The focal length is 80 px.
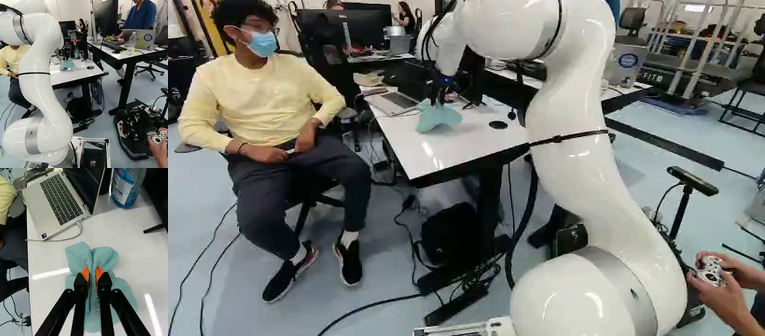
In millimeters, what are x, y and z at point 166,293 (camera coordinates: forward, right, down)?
(221, 248, 125)

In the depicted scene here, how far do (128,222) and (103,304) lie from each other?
1.008ft

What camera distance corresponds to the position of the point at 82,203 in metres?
0.35

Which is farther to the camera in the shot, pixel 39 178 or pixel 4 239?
pixel 4 239

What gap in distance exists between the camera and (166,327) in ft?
0.65

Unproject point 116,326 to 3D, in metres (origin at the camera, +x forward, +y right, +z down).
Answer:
(0.222, 0.092, 0.213)

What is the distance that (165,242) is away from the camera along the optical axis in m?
0.26

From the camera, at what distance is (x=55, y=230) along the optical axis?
0.34 m

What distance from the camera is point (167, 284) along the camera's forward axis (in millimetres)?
227

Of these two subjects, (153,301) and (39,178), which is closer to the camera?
(153,301)

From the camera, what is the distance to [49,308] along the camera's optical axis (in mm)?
272

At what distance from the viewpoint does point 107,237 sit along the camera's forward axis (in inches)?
11.99

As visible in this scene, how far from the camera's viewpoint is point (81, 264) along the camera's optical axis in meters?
0.19

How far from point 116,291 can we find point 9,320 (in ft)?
5.24

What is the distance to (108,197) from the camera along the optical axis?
354mm

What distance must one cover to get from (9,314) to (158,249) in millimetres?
1680

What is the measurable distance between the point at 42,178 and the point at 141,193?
0.48 meters

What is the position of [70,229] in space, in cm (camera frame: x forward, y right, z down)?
(34.0, -5.4, -8.7)

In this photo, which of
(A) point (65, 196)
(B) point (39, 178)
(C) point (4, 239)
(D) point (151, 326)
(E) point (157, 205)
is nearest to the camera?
(D) point (151, 326)

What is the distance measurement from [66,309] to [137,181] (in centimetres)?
35.2

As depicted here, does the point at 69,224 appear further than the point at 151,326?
Yes

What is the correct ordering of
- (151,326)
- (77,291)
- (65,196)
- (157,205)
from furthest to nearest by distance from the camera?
1. (65,196)
2. (157,205)
3. (151,326)
4. (77,291)

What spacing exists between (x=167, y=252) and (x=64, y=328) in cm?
40.5
